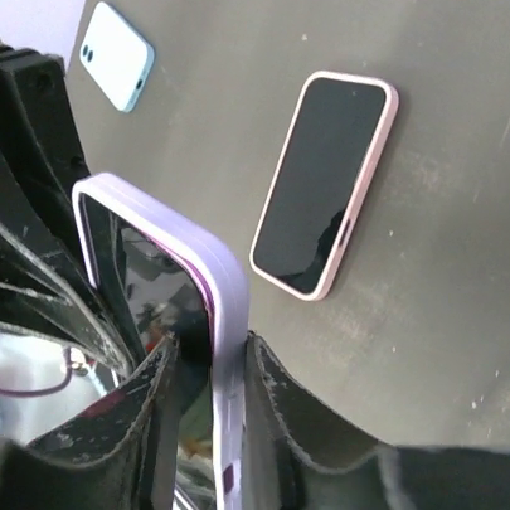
The object referred to as the pink-cased phone is roughly 15.2 cm long.
